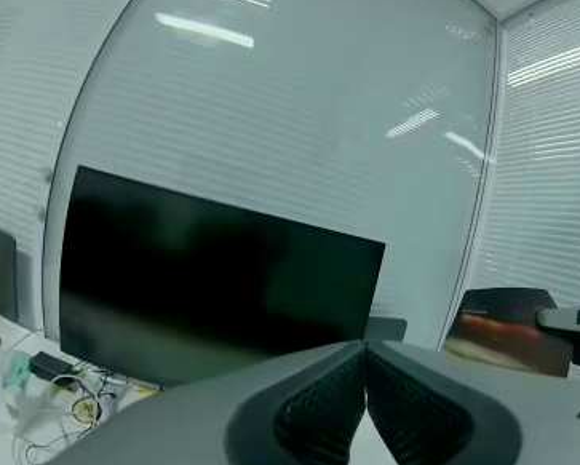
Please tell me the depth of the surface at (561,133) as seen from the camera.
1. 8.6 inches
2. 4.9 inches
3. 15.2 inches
3
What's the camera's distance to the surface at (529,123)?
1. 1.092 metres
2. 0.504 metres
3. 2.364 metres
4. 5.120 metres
2
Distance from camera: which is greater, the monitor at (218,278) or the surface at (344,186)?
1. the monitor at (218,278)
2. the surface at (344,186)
2
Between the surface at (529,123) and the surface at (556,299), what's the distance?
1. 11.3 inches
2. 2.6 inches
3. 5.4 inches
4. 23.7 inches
4
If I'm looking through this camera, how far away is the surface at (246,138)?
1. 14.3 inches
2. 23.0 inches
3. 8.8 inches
2
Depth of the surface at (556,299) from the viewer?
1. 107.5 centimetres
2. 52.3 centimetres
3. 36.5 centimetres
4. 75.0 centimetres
3
